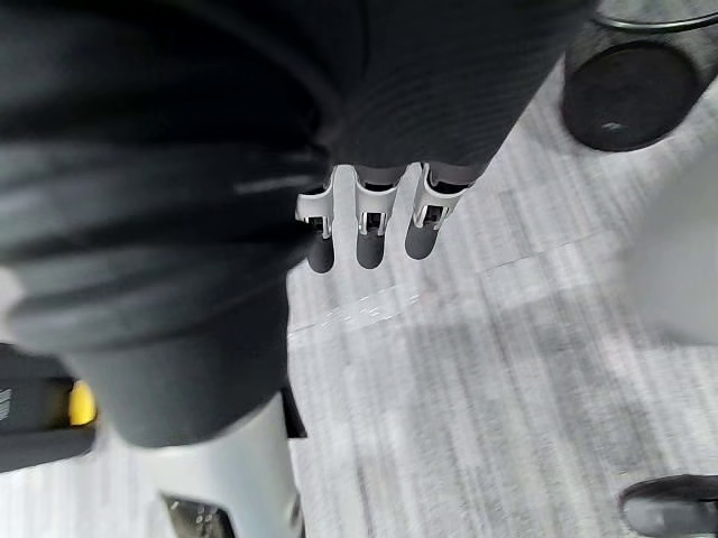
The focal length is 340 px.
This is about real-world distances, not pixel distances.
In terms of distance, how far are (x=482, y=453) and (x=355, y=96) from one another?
1.919 ft

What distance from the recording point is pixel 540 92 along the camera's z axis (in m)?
0.581

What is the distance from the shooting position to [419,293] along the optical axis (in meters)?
0.615

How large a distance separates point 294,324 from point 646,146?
67.1 cm

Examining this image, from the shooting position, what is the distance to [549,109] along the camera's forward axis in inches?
22.45

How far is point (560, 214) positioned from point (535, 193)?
53mm

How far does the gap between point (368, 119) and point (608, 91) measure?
0.651 m

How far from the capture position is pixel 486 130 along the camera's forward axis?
78 mm

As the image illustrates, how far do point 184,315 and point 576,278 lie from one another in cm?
59.2

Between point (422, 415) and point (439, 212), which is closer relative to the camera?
point (439, 212)

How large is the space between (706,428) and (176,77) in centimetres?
63.7

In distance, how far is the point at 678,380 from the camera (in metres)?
0.437

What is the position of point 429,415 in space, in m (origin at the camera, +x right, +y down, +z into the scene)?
(0.133, 0.223, 0.566)

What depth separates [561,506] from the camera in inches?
18.43

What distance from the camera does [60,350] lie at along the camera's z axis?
0.162ft

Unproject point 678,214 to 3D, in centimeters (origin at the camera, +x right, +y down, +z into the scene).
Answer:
(45.4, -9.3, 46.1)

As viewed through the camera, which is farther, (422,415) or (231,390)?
(422,415)

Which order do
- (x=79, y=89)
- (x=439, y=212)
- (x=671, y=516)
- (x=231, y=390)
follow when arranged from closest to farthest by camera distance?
(x=79, y=89), (x=231, y=390), (x=439, y=212), (x=671, y=516)

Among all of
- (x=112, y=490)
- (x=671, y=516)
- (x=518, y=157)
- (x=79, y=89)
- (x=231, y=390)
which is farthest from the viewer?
(x=112, y=490)

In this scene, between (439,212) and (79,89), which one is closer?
(79,89)

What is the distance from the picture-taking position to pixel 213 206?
0.049m

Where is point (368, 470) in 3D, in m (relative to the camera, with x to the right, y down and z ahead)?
(0.033, 0.332, 0.596)

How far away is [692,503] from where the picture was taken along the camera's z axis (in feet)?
1.314
